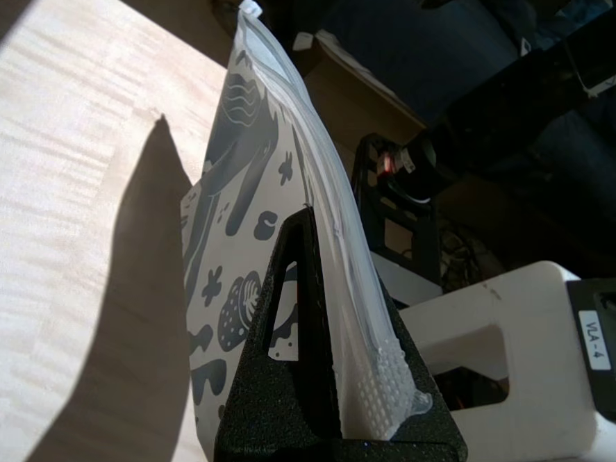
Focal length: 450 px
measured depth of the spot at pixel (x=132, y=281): 0.252 m
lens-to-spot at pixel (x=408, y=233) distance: 0.670 m
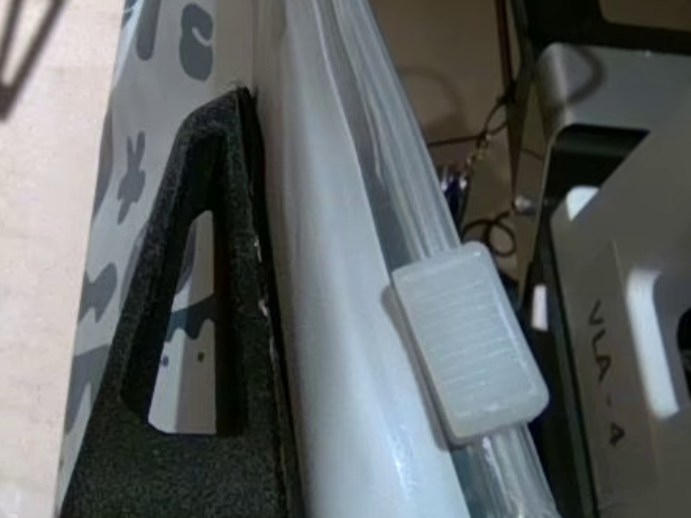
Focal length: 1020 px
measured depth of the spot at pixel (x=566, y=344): 0.491 m
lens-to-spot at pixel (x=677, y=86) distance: 0.551 m
